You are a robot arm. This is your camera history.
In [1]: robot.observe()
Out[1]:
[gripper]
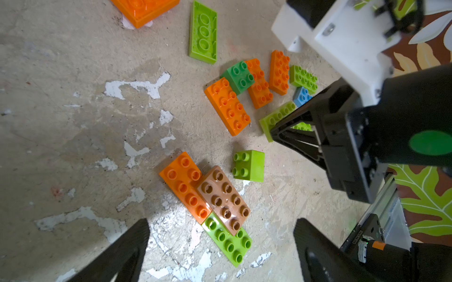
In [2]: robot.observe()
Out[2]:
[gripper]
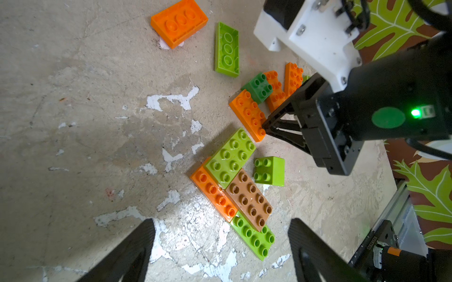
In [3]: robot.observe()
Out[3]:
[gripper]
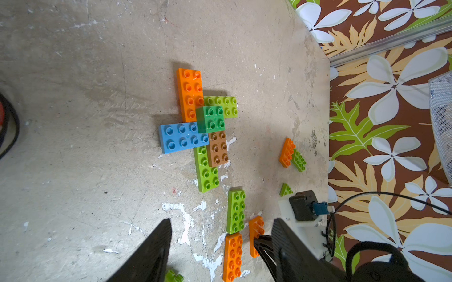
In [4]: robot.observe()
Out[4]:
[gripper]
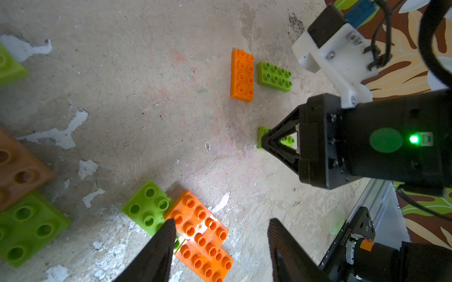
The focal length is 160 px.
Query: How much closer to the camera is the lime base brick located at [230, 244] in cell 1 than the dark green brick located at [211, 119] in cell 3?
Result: 3.8 centimetres.
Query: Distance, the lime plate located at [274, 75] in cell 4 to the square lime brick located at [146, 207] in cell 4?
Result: 23.7 centimetres.
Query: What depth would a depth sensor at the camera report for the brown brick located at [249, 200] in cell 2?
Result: 17.3 centimetres.
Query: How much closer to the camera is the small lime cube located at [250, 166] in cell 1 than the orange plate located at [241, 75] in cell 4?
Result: 3.9 centimetres.
